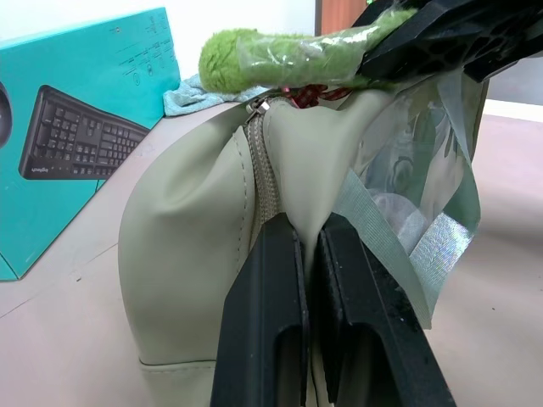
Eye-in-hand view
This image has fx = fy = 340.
So how far away from us is point 125,24 in this picture? [centimeters]

45.4 cm

What's the depth to point 271,211? [centimeters]

10.1 cm

Next: point 10,47 or point 360,183, which is closer to the camera?

Point 360,183

Distance of point 375,26 from the lens? [centimeters]

11.4 cm

Does the camera see point 387,298 at a greater distance than point 58,221? Answer yes or no.

No

For the log: distance between point 10,47 and point 387,298? [centimeters]

34.5 cm

